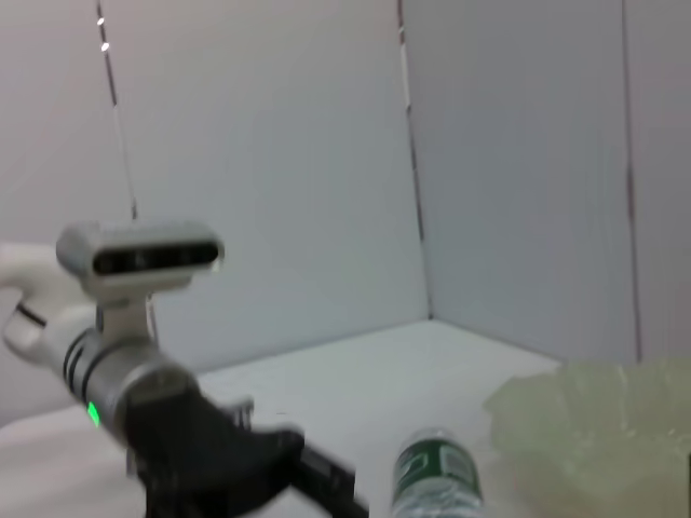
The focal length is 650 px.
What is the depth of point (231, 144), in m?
0.876
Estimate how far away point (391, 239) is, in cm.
97.8
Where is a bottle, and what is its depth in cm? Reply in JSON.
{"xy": [435, 474], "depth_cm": 40.7}
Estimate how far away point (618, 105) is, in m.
0.611
